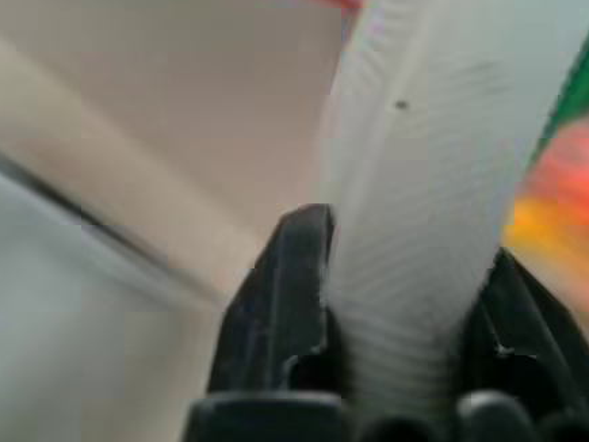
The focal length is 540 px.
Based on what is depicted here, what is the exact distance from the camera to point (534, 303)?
0.064 metres

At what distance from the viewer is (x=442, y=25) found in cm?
7.7

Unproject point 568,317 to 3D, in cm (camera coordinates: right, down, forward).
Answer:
(3.4, 1.2, 6.4)

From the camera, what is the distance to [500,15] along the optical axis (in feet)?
0.248

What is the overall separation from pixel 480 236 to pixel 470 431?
22 mm

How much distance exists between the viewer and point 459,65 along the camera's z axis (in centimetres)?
7.5

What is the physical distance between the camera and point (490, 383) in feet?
0.204

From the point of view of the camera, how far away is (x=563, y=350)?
0.062 m

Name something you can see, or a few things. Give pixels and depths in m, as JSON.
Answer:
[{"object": "sole", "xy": [451, 151], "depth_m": 0.068}]

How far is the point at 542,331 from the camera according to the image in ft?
0.203

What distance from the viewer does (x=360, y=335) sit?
0.065 m

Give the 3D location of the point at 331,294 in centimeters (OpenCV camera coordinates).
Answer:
(0.5, 0.9, 6.6)
